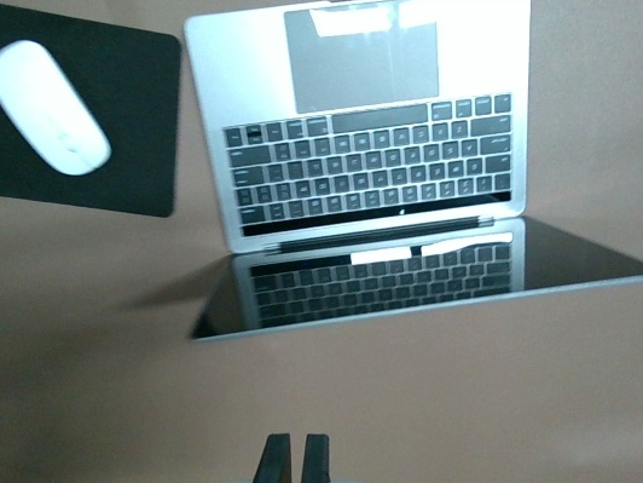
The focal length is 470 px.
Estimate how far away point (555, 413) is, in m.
0.571
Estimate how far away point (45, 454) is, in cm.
53.5
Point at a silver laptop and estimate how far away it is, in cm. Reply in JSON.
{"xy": [366, 119], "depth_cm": 43.4}
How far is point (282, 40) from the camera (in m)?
0.406
